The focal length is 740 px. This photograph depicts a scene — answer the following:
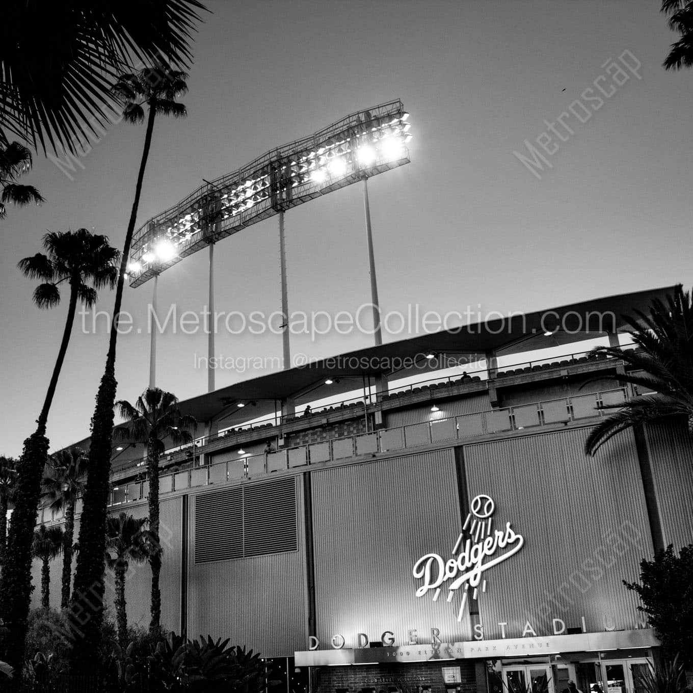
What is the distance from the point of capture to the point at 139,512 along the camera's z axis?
38.8 m

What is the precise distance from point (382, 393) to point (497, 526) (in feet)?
38.3

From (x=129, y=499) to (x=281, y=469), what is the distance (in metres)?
10.5

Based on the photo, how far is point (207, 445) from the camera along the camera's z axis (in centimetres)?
4347

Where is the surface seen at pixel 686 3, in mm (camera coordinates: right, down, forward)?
(7326, -7381, 15984)

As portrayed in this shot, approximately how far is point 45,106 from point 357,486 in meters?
27.8

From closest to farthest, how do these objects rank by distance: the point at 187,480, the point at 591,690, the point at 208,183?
the point at 591,690
the point at 187,480
the point at 208,183

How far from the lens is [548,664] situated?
25.0 metres

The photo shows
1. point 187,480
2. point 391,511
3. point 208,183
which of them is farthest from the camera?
point 208,183

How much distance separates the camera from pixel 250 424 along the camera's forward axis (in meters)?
41.3

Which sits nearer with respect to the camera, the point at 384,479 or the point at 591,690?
the point at 591,690

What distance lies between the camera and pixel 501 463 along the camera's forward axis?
28.4 m

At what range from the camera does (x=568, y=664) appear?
2472 cm

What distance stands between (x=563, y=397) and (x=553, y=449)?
2939 mm

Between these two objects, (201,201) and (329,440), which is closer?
(329,440)

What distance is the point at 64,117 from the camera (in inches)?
177

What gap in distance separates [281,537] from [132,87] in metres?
20.7

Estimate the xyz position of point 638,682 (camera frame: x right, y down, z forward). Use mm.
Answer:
(9127, 10498, 23219)

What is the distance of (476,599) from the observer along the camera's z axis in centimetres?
2711

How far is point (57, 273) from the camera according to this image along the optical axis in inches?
1224

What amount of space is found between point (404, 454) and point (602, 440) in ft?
25.6

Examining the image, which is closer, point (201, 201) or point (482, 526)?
point (482, 526)

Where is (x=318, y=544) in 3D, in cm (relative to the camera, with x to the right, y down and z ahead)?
(-120, 837, 3139)
